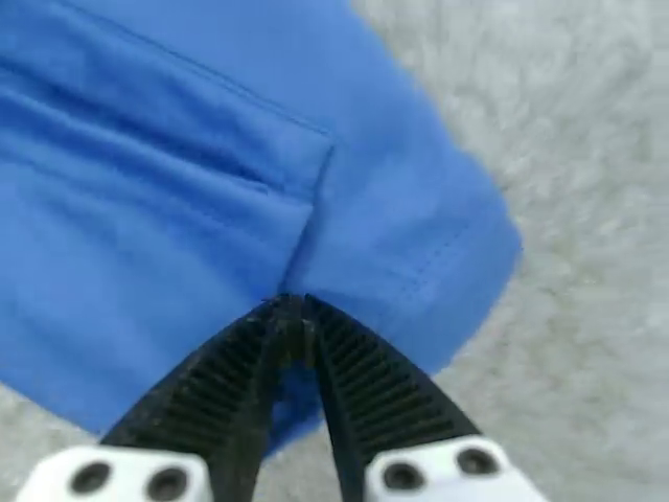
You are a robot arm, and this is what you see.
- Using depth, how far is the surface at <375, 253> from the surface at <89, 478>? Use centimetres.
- It's about 9 centimetres.
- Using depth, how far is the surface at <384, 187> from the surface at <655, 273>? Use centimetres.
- It's about 10 centimetres.
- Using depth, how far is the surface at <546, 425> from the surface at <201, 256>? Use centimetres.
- It's about 13 centimetres.
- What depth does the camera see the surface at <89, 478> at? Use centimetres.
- About 7 centimetres.
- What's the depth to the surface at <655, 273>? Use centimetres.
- Somewhere near 16 centimetres.
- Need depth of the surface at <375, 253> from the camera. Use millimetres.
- 134 millimetres, roughly.
